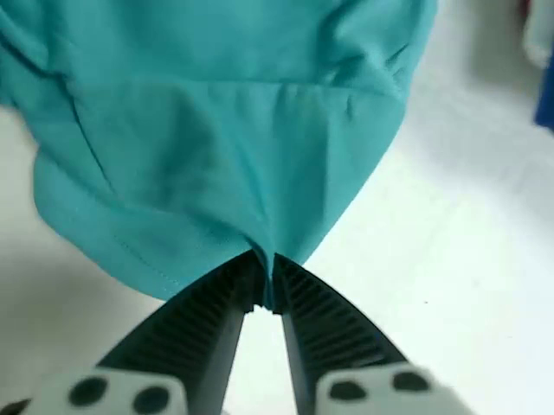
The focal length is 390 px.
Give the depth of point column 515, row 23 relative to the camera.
around 19.3 cm
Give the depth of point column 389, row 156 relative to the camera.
around 19.6 cm
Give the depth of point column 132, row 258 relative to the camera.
around 17.7 cm
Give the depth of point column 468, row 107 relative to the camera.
around 19.7 cm
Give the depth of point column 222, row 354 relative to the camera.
around 9.7 cm
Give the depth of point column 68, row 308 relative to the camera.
around 18.7 cm
